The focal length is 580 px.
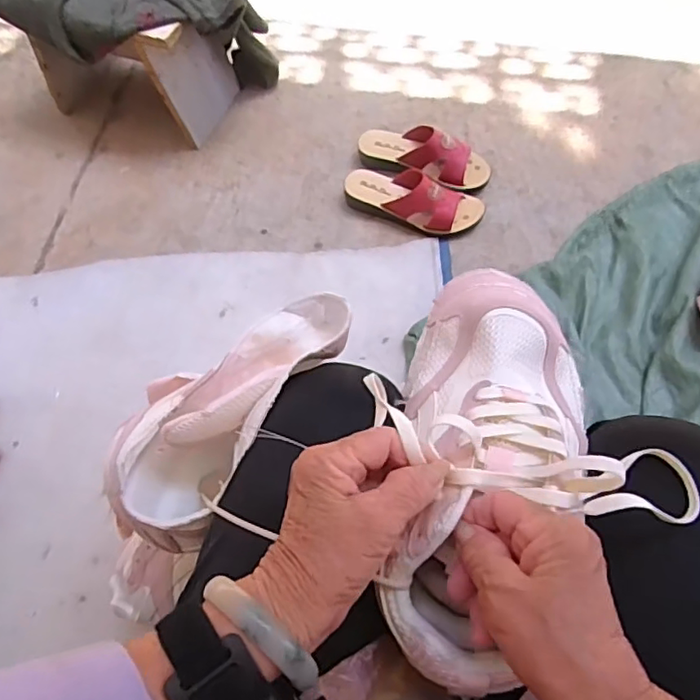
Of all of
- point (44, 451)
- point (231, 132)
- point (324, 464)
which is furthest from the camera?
point (231, 132)

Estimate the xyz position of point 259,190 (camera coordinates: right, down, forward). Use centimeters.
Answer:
(-16.0, -28.1, 102.3)

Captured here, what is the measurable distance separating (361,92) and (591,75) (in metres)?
0.454

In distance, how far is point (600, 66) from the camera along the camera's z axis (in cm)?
115.1

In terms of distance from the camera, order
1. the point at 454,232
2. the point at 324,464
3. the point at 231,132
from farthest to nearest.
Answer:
the point at 231,132 → the point at 454,232 → the point at 324,464

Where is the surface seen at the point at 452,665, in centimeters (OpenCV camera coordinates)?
(5.3, 16.2, 29.9)

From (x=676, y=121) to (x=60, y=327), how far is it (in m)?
1.151

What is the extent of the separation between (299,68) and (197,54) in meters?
0.229

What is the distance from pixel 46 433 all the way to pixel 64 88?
636 millimetres

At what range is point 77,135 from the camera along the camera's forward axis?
42.75 inches

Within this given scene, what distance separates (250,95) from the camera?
1128 millimetres

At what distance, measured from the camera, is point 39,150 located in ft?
3.546

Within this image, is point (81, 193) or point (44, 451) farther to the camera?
point (81, 193)

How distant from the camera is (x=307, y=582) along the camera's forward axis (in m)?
0.263

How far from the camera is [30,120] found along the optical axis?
111.7 cm

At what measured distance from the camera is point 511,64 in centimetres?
116.0

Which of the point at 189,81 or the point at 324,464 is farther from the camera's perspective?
the point at 189,81

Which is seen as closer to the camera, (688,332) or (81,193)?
(688,332)

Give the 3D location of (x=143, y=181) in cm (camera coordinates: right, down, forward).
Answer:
(-37.0, -30.1, 103.8)

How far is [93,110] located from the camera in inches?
43.62

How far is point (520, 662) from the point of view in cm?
24.6

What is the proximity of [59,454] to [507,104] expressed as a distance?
3.210 ft

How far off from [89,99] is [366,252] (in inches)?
25.06
